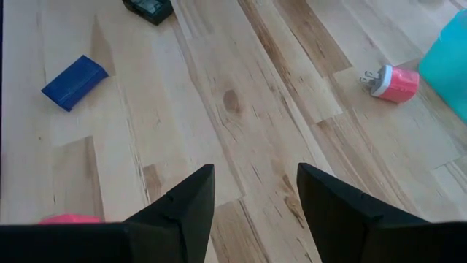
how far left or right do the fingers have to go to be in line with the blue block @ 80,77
192 mm left.
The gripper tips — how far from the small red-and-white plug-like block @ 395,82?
210 mm.
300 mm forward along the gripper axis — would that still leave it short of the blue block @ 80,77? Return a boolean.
False
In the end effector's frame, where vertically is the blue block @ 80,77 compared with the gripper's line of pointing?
19 mm up.
